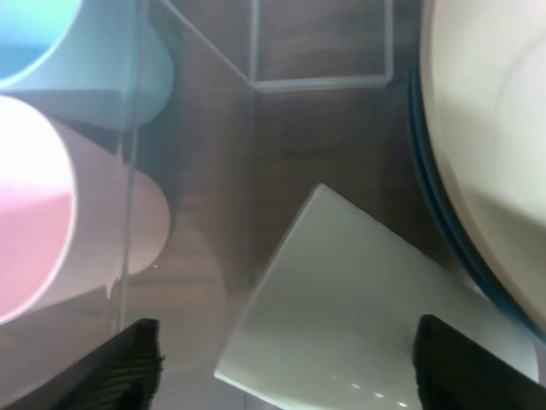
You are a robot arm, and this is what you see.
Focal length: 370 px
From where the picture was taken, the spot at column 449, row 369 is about 7.4 cm away.
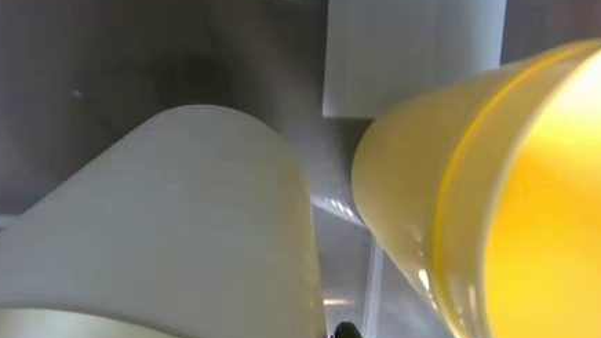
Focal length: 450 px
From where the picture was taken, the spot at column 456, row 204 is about 7.7 cm away.
